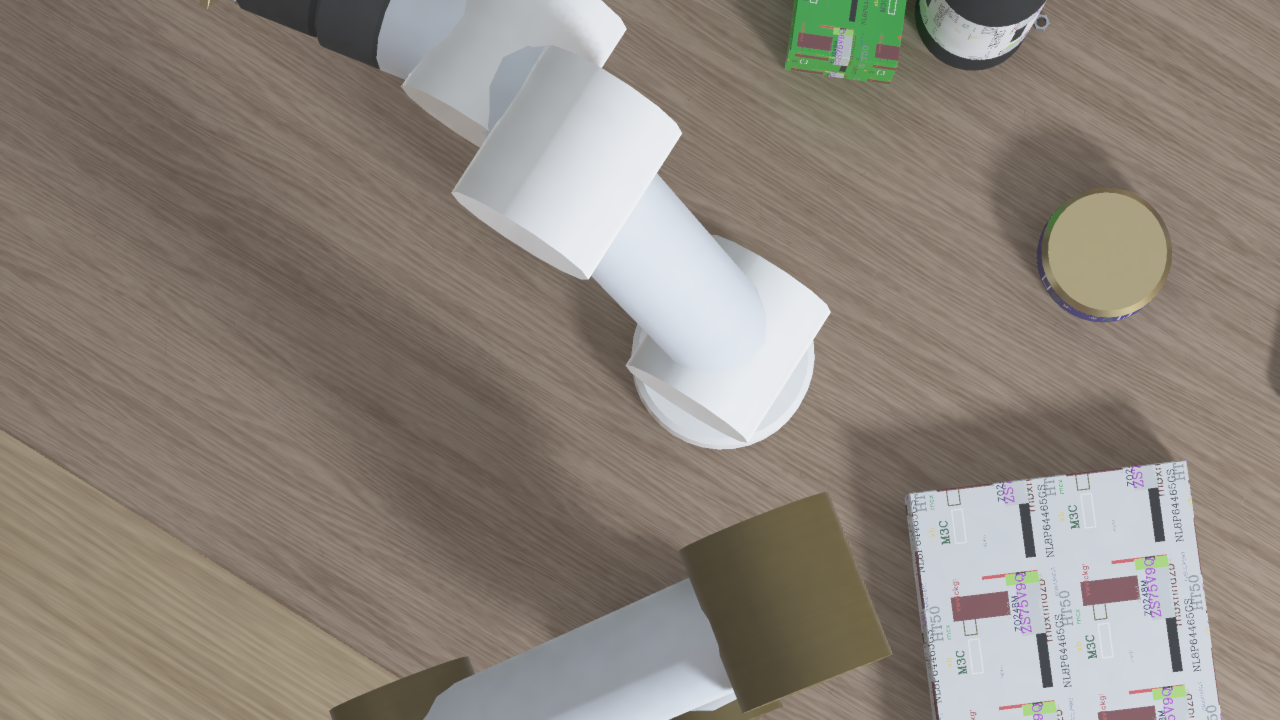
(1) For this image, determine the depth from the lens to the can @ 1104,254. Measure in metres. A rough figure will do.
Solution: 2.7 m
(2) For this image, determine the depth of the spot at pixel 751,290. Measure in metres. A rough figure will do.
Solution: 2.5 m
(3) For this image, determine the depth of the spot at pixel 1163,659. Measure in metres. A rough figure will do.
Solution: 2.7 m
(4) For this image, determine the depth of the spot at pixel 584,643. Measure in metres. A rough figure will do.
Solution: 2.2 m
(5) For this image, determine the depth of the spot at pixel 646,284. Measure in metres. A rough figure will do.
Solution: 2.4 m
